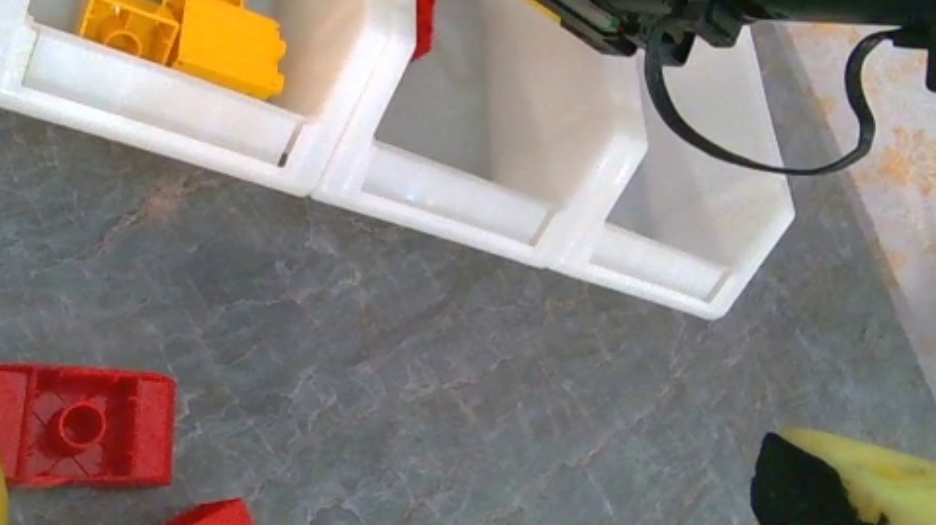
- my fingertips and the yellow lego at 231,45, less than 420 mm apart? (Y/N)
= Y
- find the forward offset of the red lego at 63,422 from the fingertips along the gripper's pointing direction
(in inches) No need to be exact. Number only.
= 4
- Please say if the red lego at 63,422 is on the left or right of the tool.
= left
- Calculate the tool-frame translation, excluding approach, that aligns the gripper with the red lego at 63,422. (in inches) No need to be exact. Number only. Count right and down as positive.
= -4, 3
